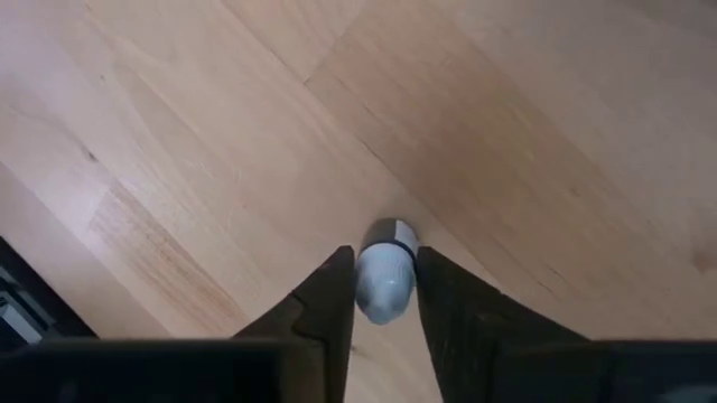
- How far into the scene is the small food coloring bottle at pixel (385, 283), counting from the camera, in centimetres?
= 9.3
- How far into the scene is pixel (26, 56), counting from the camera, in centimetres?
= 15.8
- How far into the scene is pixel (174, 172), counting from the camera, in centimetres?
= 15.1
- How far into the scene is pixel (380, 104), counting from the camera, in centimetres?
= 11.9
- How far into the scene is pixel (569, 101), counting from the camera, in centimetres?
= 10.3
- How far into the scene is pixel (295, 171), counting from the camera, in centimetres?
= 13.5
